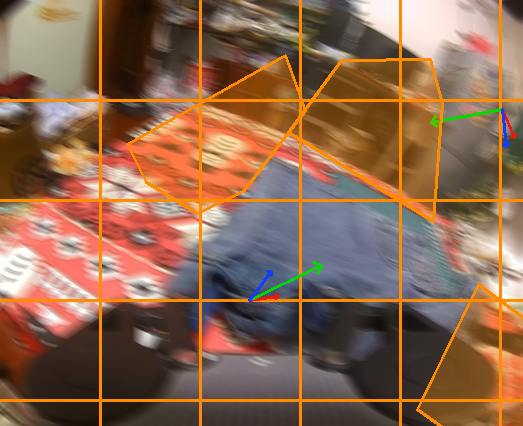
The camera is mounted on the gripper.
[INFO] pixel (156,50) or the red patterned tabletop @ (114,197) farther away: Pixel (156,50).
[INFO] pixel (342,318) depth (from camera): 8 cm.
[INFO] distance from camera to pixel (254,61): 145 cm.
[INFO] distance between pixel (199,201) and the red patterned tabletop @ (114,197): 10 cm.
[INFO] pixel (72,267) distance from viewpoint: 16 cm.
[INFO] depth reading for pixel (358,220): 32 cm.
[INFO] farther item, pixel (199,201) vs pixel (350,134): Pixel (350,134).
